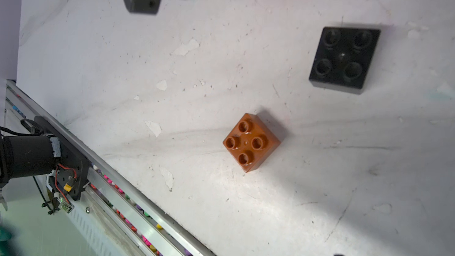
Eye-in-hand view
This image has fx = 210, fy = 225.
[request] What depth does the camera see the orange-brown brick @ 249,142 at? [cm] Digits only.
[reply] 15.8
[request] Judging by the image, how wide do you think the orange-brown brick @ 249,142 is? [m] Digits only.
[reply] 0.033
